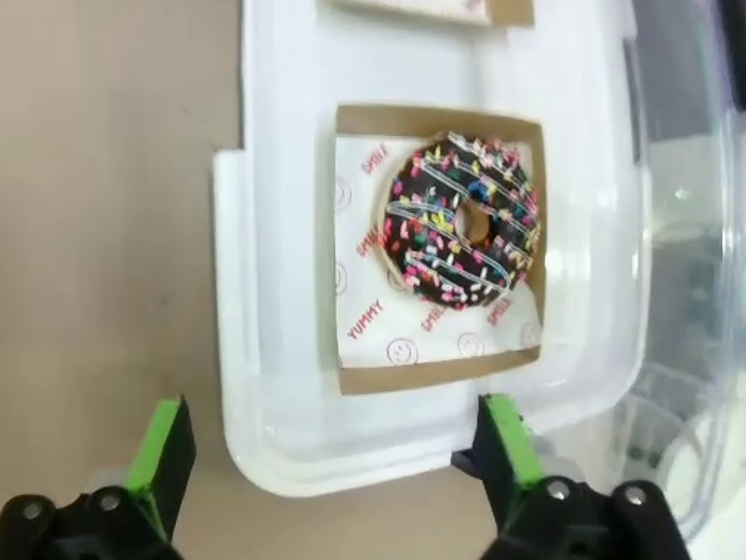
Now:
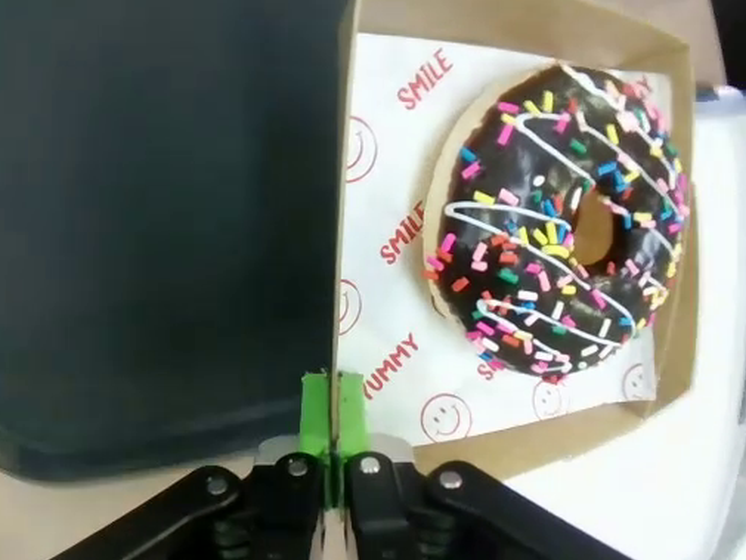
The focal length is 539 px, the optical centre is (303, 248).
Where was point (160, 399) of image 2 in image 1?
out of view
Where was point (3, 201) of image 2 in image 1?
out of view
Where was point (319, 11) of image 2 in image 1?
out of view
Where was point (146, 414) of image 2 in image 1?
out of view
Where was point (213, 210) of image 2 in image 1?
out of view
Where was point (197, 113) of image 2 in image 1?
out of view
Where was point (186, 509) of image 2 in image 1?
on the gripper
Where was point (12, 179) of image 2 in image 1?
out of view
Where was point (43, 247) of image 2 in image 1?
out of view
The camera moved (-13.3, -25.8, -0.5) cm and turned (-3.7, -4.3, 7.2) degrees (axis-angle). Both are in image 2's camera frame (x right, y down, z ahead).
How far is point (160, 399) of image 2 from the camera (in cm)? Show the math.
In image 1: out of view, so can't triangulate
Estimated depth ≈ 23.3 cm
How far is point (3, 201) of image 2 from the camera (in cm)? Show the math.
In image 1: out of view, so can't triangulate
Estimated depth ≈ 22.0 cm
